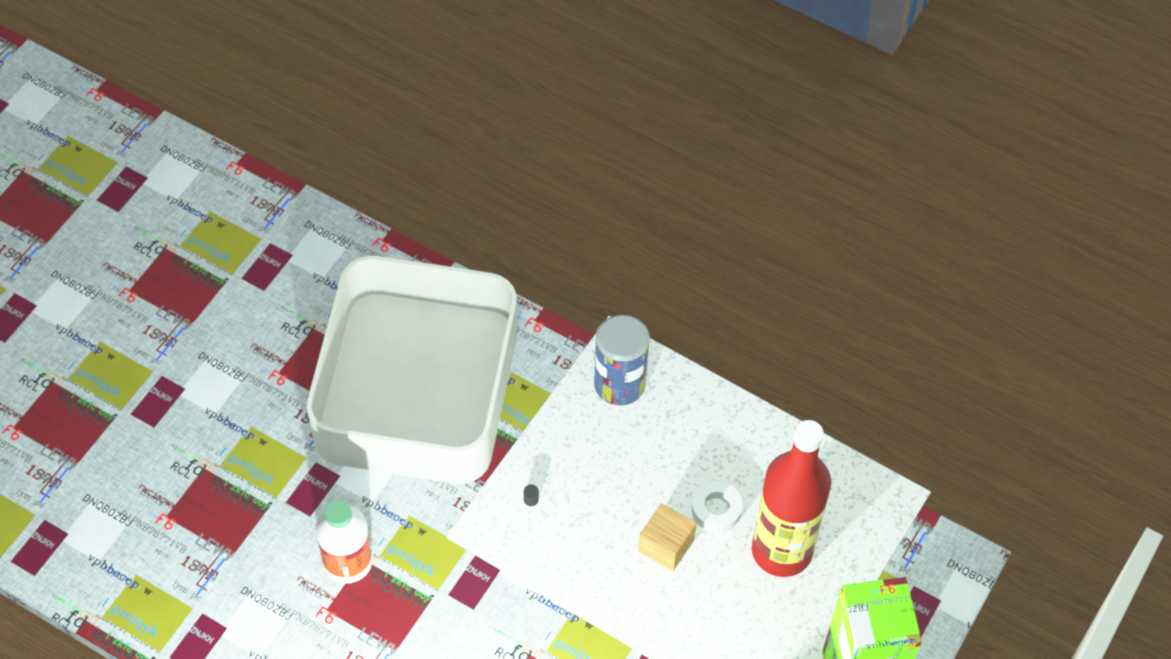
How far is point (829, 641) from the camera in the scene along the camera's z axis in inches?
95.26

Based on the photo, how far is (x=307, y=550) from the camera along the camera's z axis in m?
2.535

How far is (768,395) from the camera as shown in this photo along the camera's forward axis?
366.2 cm

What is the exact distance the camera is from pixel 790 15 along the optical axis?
4104 millimetres

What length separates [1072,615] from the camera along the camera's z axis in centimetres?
345.7

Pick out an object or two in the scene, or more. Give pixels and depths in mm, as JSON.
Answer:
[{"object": "bottle", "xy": [344, 542], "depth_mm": 2430}, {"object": "can", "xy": [621, 360], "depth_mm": 2542}]

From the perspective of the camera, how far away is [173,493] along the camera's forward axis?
2571 mm

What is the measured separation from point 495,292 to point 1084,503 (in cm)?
136.4

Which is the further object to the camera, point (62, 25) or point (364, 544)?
point (62, 25)

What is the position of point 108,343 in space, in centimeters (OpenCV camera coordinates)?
(-61.3, 1.8, 268.0)

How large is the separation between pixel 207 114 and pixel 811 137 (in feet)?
3.765

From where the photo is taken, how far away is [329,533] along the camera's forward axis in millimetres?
2428

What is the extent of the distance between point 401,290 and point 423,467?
0.265m

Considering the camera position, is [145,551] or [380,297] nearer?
[145,551]

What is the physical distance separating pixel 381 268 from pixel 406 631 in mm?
477

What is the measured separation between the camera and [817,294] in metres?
3.771

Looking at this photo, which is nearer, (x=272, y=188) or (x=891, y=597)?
(x=891, y=597)

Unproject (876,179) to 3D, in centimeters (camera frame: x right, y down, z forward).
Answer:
(54.4, -28.1, 390.5)
